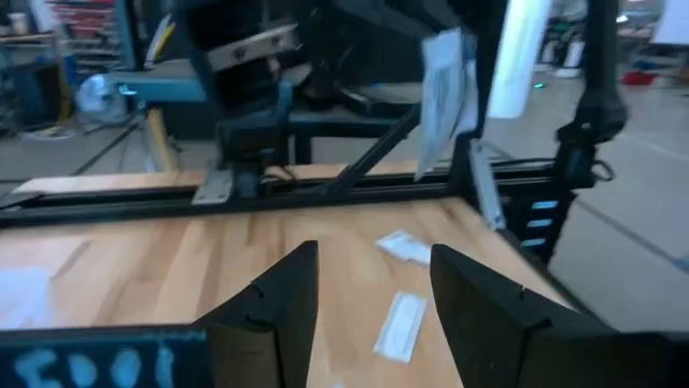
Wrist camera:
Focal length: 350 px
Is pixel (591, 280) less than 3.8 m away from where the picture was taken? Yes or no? yes
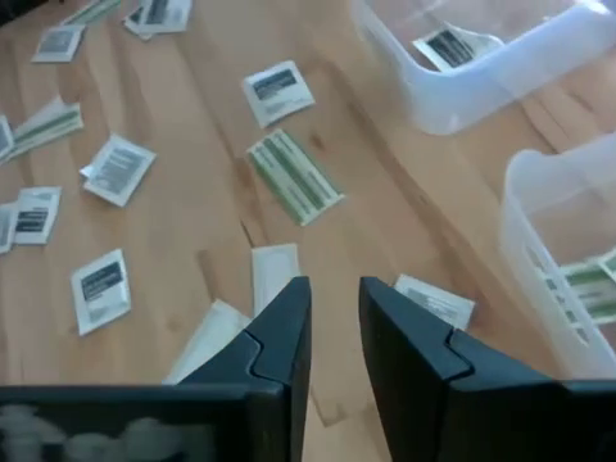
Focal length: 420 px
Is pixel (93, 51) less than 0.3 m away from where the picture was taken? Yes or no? no
